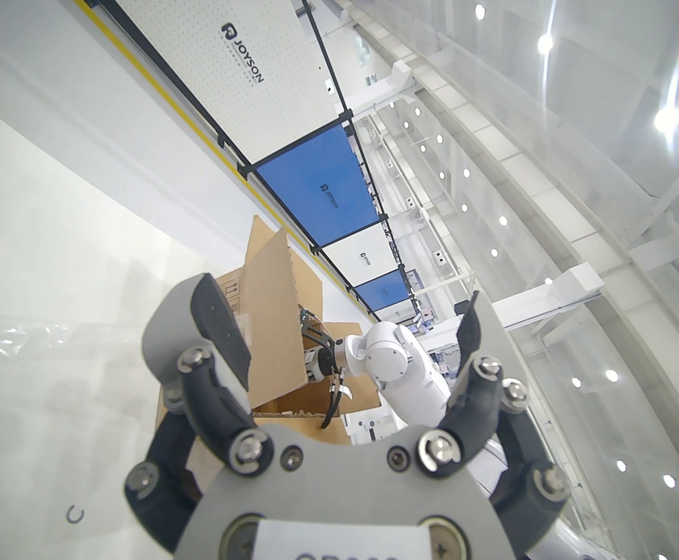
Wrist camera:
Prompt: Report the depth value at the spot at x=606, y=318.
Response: I'd estimate 4732 millimeters.

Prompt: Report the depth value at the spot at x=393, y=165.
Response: I'd estimate 7403 millimeters.

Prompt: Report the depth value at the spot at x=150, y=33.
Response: I'd estimate 1472 millimeters.

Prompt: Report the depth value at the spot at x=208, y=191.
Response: I'd estimate 1835 millimeters.

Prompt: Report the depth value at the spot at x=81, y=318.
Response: I'd estimate 312 millimeters.

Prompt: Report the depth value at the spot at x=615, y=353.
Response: I'd estimate 4591 millimeters.

